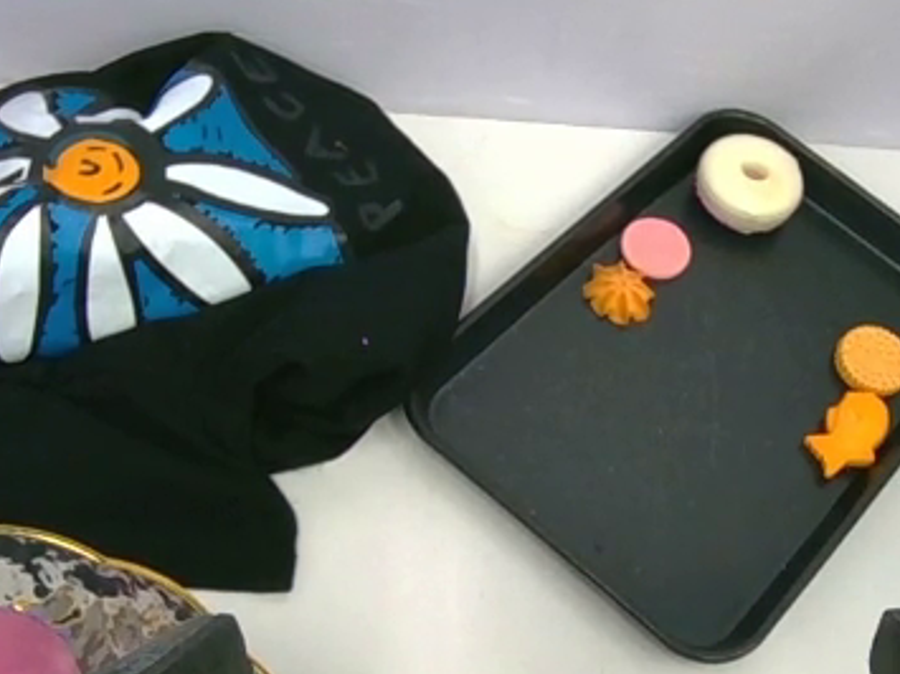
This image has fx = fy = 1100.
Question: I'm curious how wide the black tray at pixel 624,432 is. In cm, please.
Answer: Something like 24.0 cm.

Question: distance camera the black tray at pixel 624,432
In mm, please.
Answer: Maybe 631 mm.

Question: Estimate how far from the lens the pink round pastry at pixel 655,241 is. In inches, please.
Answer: It's roughly 27.1 in from the lens.

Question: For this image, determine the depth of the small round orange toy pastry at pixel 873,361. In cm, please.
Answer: About 67.4 cm from the camera.

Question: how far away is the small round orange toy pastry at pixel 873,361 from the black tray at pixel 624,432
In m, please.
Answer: Just about 0.167 m.

